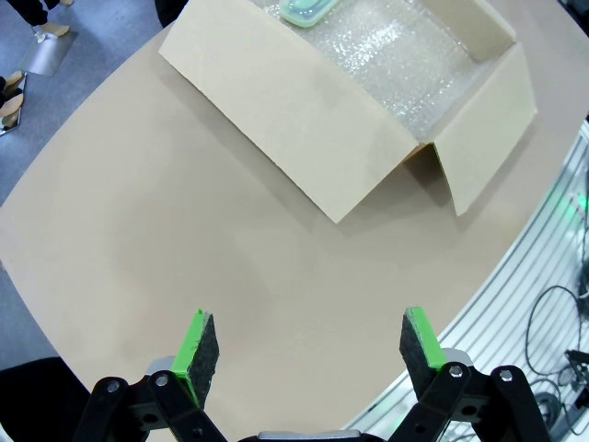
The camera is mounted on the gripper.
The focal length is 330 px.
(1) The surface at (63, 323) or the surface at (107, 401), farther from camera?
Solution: The surface at (63, 323).
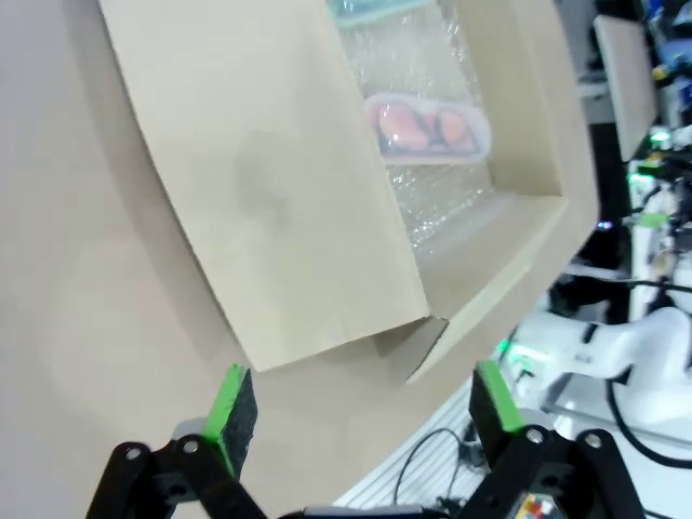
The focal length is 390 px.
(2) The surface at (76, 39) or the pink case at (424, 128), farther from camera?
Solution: The pink case at (424, 128).
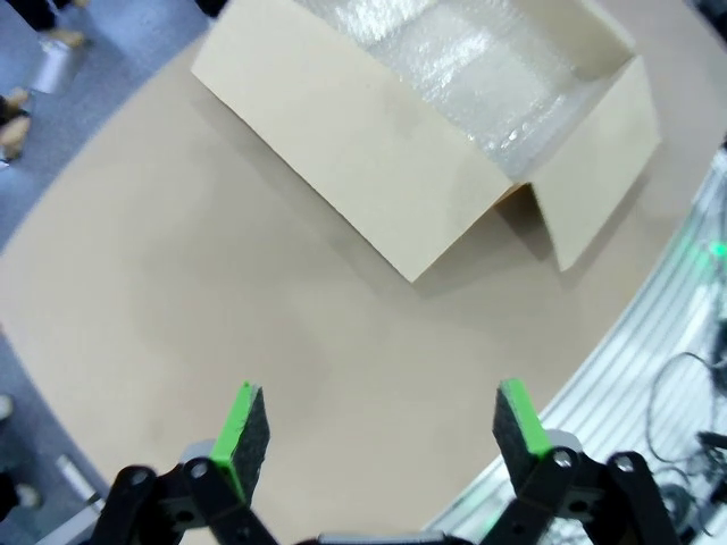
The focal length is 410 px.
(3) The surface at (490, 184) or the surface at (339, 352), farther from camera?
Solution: The surface at (339, 352).
